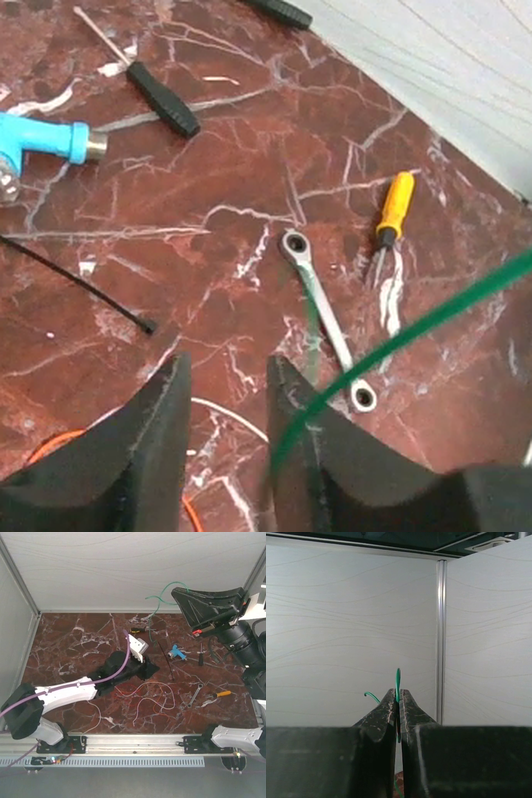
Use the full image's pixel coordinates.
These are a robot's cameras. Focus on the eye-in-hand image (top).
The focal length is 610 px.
est. distance the point at (378, 296) to the wrench seen at (326, 318): 6 cm
the point at (39, 52) to the point at (275, 214) straight line: 21 cm
depth to the wrench seen at (326, 318): 42 cm
